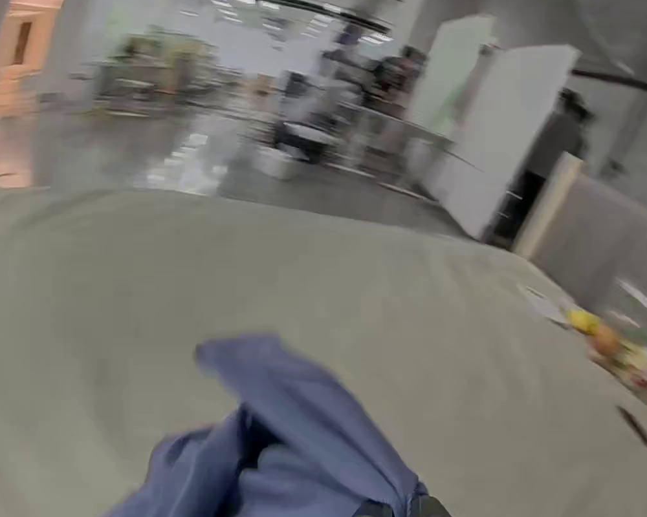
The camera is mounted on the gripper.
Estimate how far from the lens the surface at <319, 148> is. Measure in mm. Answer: Roughly 3843 millimeters.
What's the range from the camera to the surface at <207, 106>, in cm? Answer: Its depth is about 602.4 centimeters.
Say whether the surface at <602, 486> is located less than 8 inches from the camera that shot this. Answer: nope
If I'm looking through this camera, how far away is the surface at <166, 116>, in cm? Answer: The surface at <166, 116> sits about 533.2 centimeters away.
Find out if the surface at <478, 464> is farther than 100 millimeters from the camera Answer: yep
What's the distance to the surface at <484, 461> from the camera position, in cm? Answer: Maybe 32.2 centimeters.
